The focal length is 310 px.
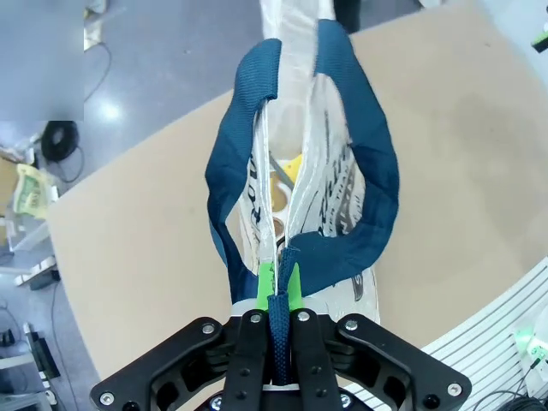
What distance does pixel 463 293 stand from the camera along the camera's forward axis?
1.515ft

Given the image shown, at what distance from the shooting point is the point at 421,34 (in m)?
0.54

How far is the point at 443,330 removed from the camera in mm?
458

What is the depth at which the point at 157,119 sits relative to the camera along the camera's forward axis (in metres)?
1.62

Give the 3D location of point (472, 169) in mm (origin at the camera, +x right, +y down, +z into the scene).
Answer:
(367, -72, 491)

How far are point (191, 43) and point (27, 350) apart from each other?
7.977ft

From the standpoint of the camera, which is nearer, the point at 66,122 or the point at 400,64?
the point at 400,64

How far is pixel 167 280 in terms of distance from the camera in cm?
55.2

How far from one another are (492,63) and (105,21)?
8.292 feet

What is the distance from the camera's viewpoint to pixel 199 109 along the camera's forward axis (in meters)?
0.59

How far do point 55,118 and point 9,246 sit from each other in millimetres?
1014

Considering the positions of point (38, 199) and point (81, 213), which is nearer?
point (81, 213)

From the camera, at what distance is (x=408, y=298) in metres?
0.48

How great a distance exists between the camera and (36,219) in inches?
62.30

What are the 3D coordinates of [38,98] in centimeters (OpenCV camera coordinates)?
(-190.5, -89.8, 187.6)

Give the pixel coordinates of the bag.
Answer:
(334, 183)

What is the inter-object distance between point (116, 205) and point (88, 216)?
0.09 meters
